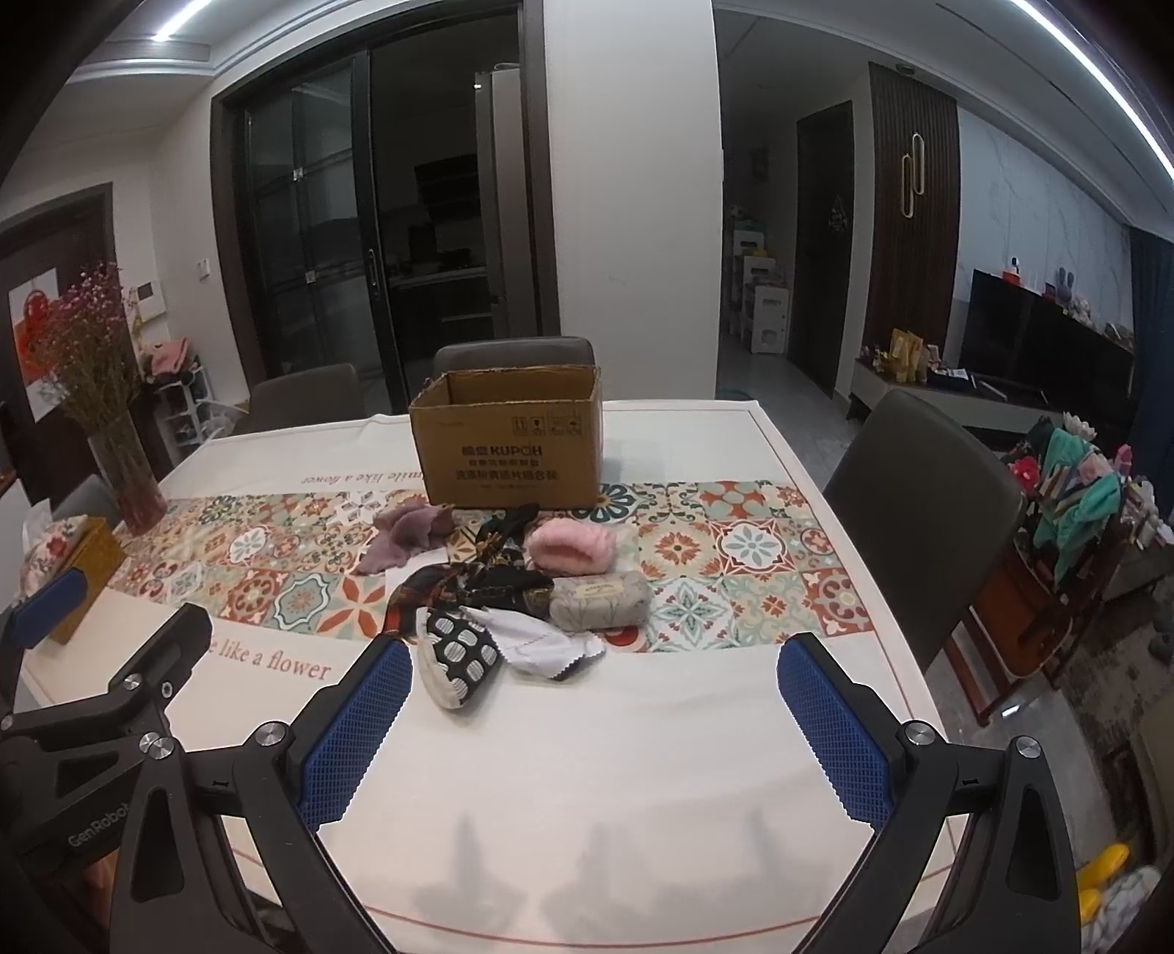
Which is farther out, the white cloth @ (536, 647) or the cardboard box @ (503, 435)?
the cardboard box

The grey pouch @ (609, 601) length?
approx. 9.5 centimetres

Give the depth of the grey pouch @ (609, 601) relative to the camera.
approx. 41.5 centimetres

